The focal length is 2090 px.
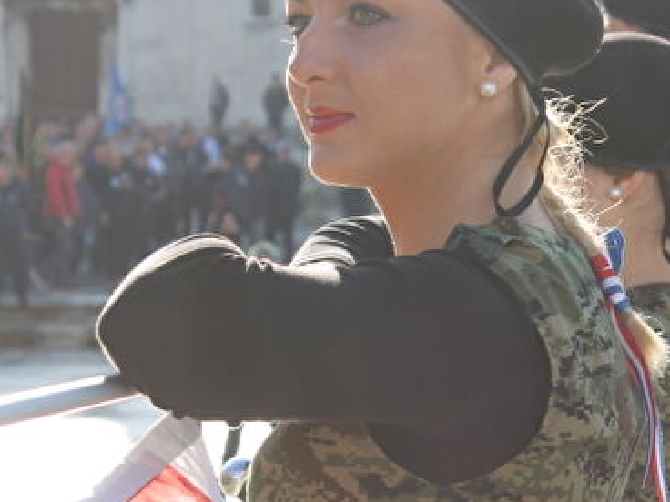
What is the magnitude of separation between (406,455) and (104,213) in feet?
80.7

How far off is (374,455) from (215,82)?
42.4m

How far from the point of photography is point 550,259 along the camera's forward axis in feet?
6.93

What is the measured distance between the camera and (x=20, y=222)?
23009 millimetres

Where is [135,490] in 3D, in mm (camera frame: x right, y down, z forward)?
(-221, 265, 2333)

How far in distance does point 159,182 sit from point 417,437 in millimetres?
25291

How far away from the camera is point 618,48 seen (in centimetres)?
376

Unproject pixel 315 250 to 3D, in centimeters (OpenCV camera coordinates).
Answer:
(-2, 0, 239)

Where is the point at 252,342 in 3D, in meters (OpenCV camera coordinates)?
(-0.07, 0.08, 1.90)

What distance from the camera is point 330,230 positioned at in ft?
8.14

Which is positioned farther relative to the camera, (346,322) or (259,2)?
(259,2)

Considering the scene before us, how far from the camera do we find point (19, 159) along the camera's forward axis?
27495mm

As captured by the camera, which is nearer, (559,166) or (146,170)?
(559,166)

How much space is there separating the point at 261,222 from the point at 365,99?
26.8 m

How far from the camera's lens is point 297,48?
7.34 ft

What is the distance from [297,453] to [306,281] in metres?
0.27

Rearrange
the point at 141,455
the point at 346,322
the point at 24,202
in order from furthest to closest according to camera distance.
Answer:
the point at 24,202 > the point at 141,455 > the point at 346,322

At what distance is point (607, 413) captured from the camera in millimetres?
2131

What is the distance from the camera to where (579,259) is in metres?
2.20

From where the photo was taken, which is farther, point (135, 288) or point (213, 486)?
point (213, 486)

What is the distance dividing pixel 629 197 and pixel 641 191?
0.04 m

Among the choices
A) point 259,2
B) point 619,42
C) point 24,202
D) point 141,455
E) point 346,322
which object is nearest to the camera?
point 346,322

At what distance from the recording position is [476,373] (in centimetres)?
197
